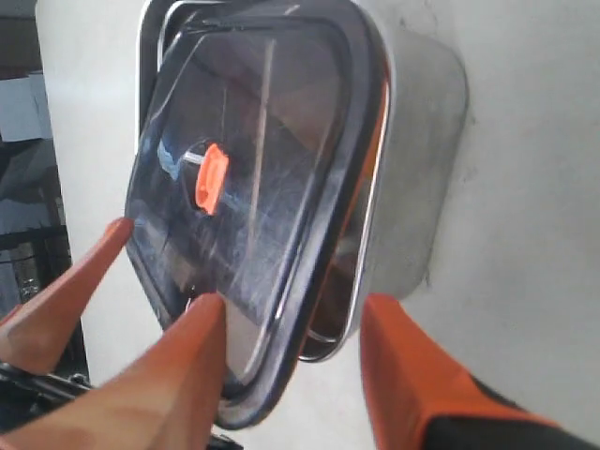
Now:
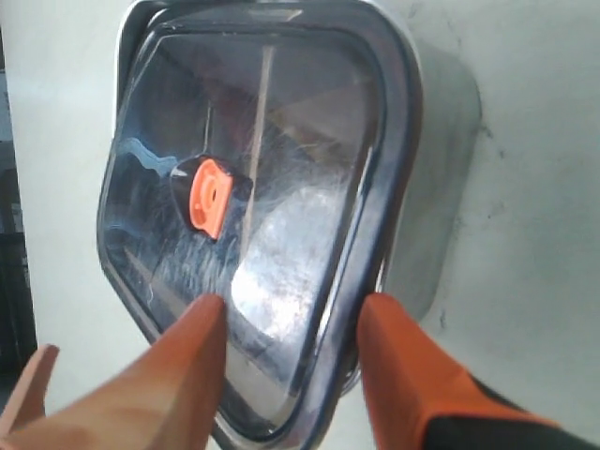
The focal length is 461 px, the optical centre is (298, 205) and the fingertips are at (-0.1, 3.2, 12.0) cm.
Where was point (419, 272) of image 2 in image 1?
[407, 243]
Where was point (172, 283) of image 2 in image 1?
[176, 255]
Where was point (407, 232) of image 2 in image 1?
[388, 211]
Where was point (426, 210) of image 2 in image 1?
[410, 190]
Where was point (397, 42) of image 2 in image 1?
[366, 31]
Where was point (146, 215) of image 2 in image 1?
[162, 198]
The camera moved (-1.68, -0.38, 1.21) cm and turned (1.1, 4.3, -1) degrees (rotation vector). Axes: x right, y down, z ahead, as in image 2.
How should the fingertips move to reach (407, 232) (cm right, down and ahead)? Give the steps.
Match in image 1: (388, 211)
Lens distortion: small
With the camera's turn undone = (388, 211) rotated by (-1.1, -4.3, 1) degrees = (352, 221)
Disparity in x = 352 - 407 = -55 px
Pixels from centre = 352 - 298 = 54 px
Depth = (focal length × move right - pixels from centre × move ahead) / disparity = (461 × (-1.68) - 54 × 1.21) / (-55) = (-774.48 - 65.34) / (-55) = -839.82 / (-55) = 15.3 cm
Right of the camera = (x - centre x) × depth / focal length = (407 - 298) × 15.3 / 461 = 3.6 cm
Down from the camera = (y - centre y) × depth / focal length = (232 - 205) × 15.3 / 461 = 0.9 cm
Offset = (right, down, depth) - fingertips = (3.6, 0.9, 15.3) - (-0.1, 3.2, 12.0) = (3.7, -2.3, 3.3) cm
Would closing now pinch that exact spot? no
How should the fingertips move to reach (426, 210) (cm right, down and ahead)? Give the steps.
Match in image 1: (410, 190)
Lens distortion: small
With the camera's turn undone = (410, 190) rotated by (-1.1, -4.3, 1) degrees = (374, 201)
Disparity in x = 374 - 426 = -52 px
Pixels from centre = 374 - 298 = 76 px
Depth = (focal length × move right - pixels from centre × move ahead) / disparity = (461 × (-1.68) - 76 × 1.21) / (-52) = (-774.48 - 91.96) / (-52) = -866.44 / (-52) = 16.7 cm
Right of the camera = (x - centre x) × depth / focal length = (426 - 298) × 16.7 / 461 = 4.6 cm
Down from the camera = (y - centre y) × depth / focal length = (210 - 205) × 16.7 / 461 = 0.2 cm
Offset = (right, down, depth) - fingertips = (4.6, 0.2, 16.7) - (-0.1, 3.2, 12.0) = (4.7, -3.0, 4.7) cm
Would closing now pinch that exact spot? no
